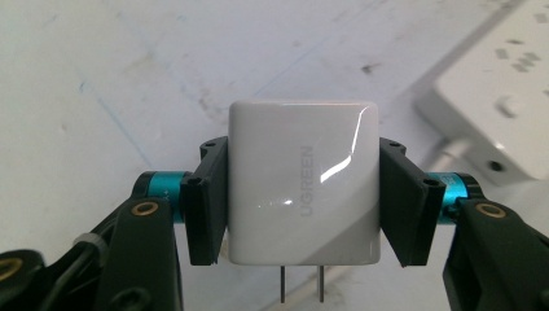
how far away is the white wall charger at (302, 191) from the camera in this shot
I need it in m. -> about 0.074 m
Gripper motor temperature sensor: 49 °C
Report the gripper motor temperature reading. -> The gripper motor temperature is 49 °C.
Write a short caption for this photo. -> A robotic gripper holds a white UGREEN charger by its sides above a scuffed white surface.
What distance separates point (475, 167) from the camera? I need it in m. -> about 0.195 m
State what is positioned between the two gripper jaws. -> A white charger with two metal prongs is between the two gripper jaws.
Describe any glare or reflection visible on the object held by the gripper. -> There is a bright white reflection on the glossy front face of the held object.
